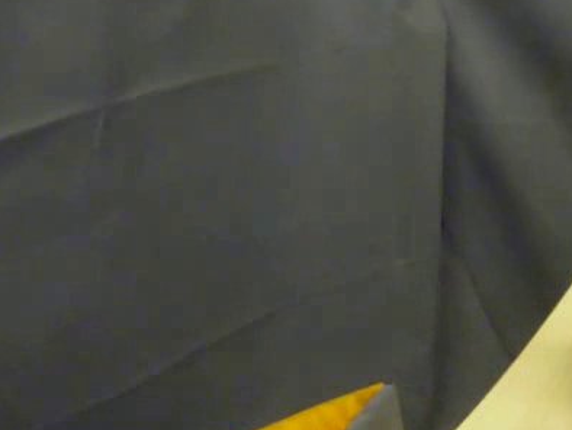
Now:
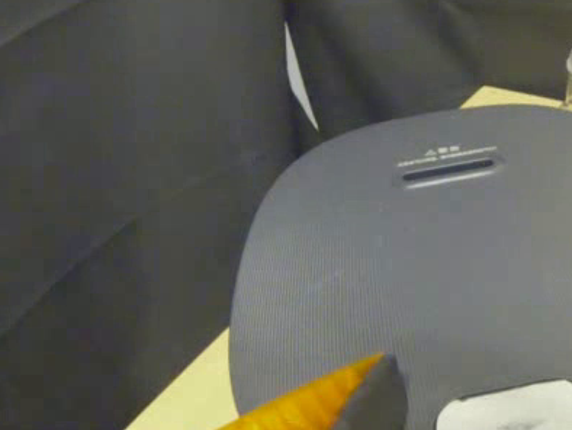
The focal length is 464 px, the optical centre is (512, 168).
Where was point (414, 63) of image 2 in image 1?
[563, 184]
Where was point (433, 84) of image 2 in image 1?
out of view
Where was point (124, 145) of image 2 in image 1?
[276, 234]
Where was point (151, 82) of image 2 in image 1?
[315, 172]
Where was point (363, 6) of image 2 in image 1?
[520, 121]
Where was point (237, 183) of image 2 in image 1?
[383, 286]
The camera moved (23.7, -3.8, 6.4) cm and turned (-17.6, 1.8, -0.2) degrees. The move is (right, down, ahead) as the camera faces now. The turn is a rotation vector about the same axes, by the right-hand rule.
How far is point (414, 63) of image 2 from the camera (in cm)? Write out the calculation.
Match in image 1: (563, 184)
Lens distortion: too large to triangulate
Depth: about 75.5 cm
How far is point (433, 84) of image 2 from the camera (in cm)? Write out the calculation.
Match in image 1: out of view, so can't triangulate
Depth: about 77.4 cm
